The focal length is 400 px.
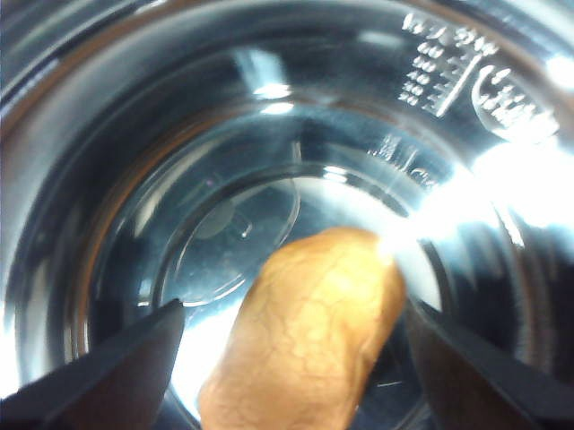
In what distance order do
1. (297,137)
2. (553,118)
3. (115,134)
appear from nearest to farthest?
(553,118)
(115,134)
(297,137)

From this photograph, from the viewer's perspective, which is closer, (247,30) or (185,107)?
(247,30)

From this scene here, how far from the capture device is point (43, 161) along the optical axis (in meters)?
0.142

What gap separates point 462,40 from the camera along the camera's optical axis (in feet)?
0.376

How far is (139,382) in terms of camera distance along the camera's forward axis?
95mm

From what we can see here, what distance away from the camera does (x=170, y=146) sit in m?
0.175

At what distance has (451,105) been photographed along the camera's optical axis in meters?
0.137

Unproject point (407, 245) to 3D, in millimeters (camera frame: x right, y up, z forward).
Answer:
(52, -15, 186)

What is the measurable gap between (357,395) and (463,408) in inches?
1.25

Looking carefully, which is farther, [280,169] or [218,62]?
[280,169]

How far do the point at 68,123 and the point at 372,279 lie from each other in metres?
0.115

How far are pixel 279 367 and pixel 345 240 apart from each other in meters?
0.043

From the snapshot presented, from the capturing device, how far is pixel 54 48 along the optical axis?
0.392 ft

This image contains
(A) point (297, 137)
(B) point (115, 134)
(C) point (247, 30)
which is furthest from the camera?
(A) point (297, 137)

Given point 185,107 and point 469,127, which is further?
point 185,107

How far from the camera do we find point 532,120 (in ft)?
0.391

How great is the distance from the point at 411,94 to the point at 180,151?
0.324ft

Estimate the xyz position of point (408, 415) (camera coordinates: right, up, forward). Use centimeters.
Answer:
(4.6, -8.2, 16.6)

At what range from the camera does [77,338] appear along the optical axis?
171 mm

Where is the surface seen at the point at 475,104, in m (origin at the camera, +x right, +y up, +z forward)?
(0.058, 0.035, 0.130)

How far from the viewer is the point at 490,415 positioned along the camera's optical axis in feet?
0.268

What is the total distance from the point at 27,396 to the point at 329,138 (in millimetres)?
140

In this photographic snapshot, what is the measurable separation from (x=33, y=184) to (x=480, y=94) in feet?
0.503
